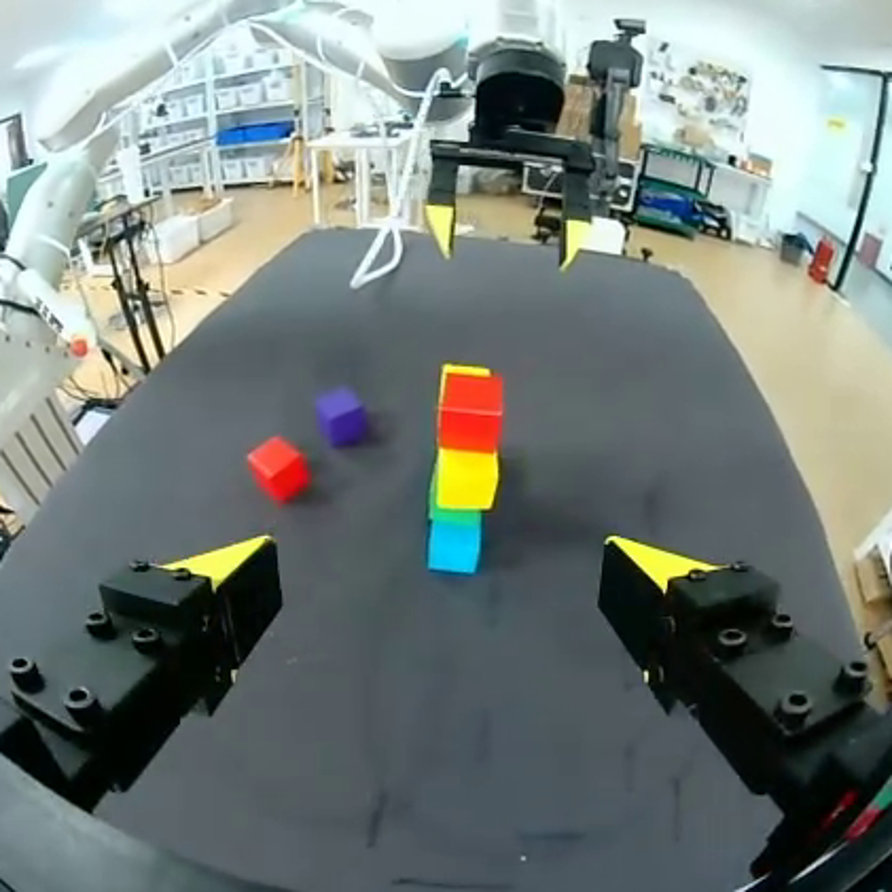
Which is further into the scene, the blue cube @ column 454, row 541 or the purple cube @ column 342, row 412? Tell me briefly. The more distant is the purple cube.
Which would the camera see as farther away: the centred yellow cube @ column 469, row 475 or the red cube @ column 280, row 471? Tell me briefly. The red cube is the more distant one.
Is the centred yellow cube @ column 469, row 475 small enough across to fit a 0.8 in opening? Answer yes or no. no
